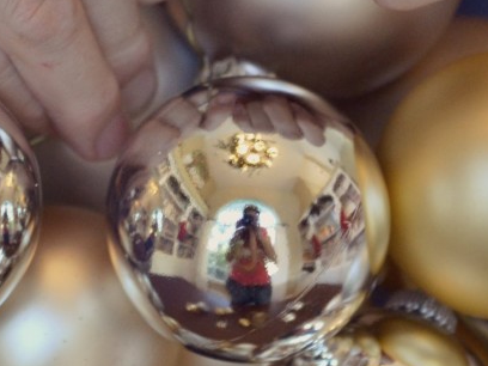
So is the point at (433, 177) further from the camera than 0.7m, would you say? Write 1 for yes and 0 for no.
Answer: 0
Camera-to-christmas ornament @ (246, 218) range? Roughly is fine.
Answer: Approximately 0.32m.
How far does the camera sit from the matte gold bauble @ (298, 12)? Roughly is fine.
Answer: Roughly 0.36m.
